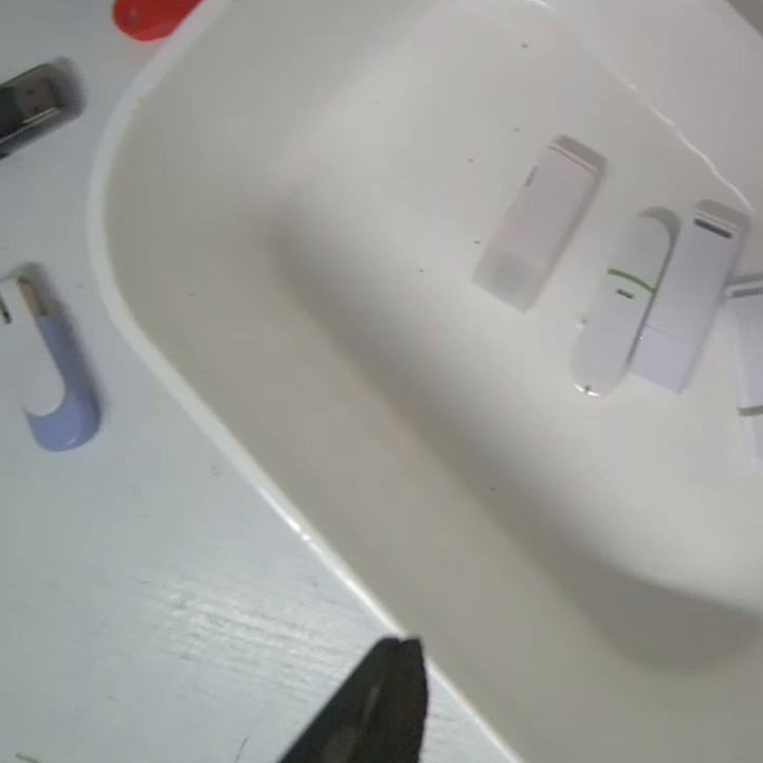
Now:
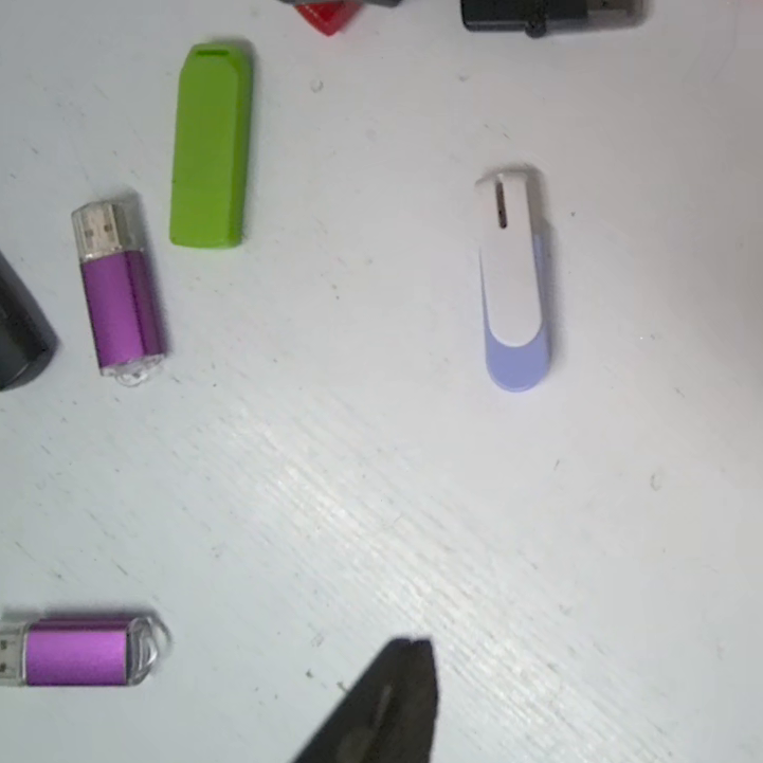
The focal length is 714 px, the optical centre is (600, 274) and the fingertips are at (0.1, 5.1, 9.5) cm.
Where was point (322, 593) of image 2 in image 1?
out of view
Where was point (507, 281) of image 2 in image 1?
[32, 364]
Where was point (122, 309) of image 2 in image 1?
out of view
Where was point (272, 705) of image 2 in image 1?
out of view
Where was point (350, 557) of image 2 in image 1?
out of view
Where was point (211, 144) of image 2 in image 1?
out of view
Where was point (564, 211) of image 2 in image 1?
[70, 287]
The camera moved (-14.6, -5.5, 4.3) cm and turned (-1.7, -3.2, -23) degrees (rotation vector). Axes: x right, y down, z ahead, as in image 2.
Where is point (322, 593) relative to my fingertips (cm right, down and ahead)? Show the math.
In image 1: out of view, so can't triangulate
Depth ≈ 21.0 cm
Right of the camera ≈ -8.2 cm
Down from the camera ≈ 8.8 cm
From the fingertips = (right, down, depth) − fingertips = (-8.2, 8.8, 21.0) − (0.1, 5.1, 9.5) = (-8.3, 3.7, 11.5) cm
Between the fingers? no
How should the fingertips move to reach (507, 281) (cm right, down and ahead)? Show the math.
In image 1: (32, 364)
Lens distortion: small
Corrected for the turn = (32, 364) rotated by (1.7, 3.2, 23) degrees = (106, 128)
Disparity in x = 106 − 507 = -401 px
Pixels from centre = 106 − 600 = -494 px
Depth = (focal length × move right − pixels from centre × move ahead) ÷ disparity = (714 × (-14.6) − (-494) × 4.3) ÷ (-401) = (-10424.4 − (-2124.2)) ÷ (-401) = -8300.2 ÷ (-401) = 20.7 cm
Right of the camera = (x − centre x) × depth ÷ focal length = (507 − 600) × 20.7 ÷ 714 = -2.7 cm
Down from the camera = (y − centre y) × depth ÷ focal length = (281 − 274) × 20.7 ÷ 714 = 0.2 cm
From the fingertips = (right, down, depth) − fingertips = (-2.7, 0.2, 20.7) − (0.1, 5.1, 9.5) = (-2.8, -4.9, 11.2) cm
Between the fingers? no
